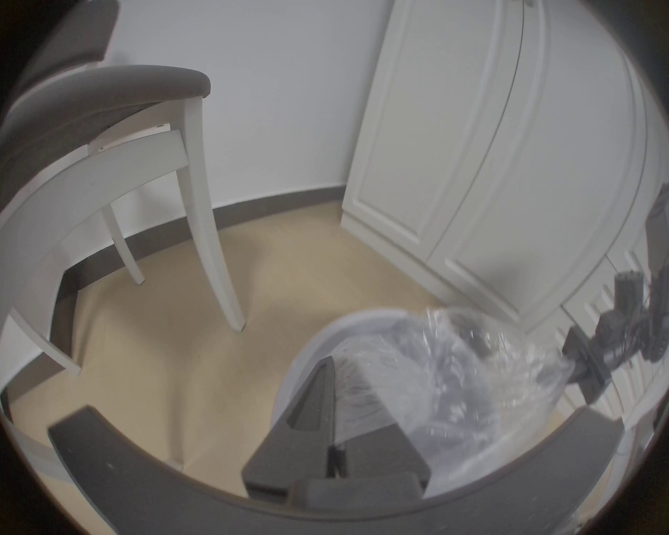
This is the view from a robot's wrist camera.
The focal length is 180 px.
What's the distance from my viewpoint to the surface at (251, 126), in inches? Around 18.0 in.
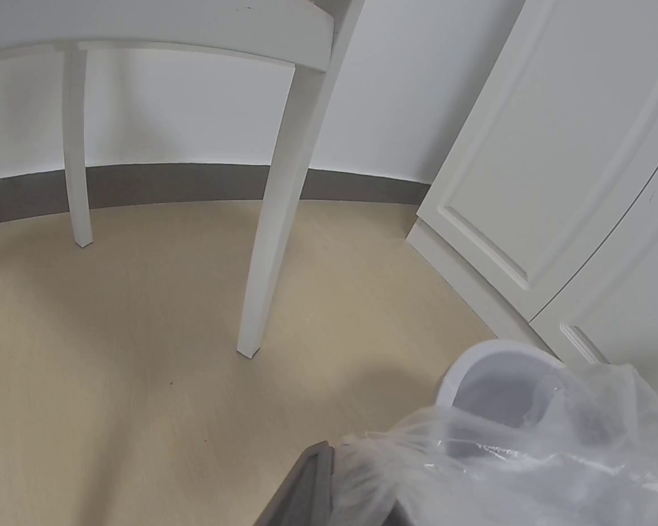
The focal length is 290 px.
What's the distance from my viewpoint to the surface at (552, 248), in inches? Around 19.7 in.
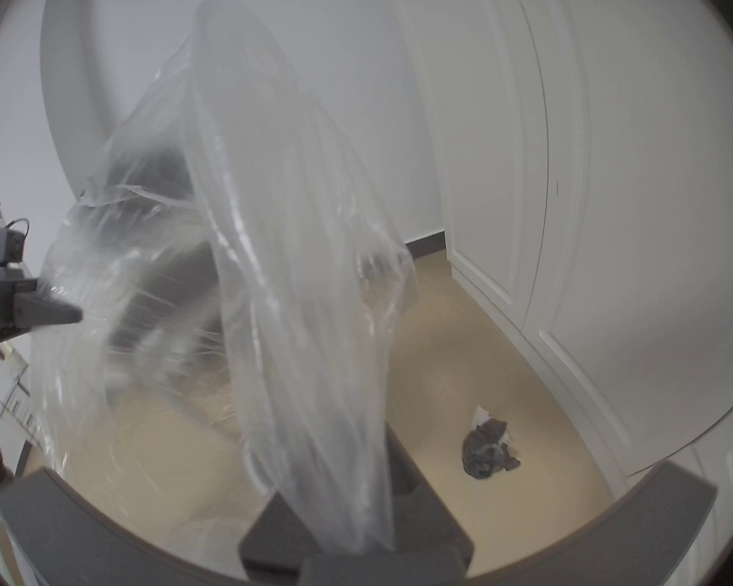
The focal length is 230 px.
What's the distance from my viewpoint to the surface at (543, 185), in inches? Around 11.5 in.
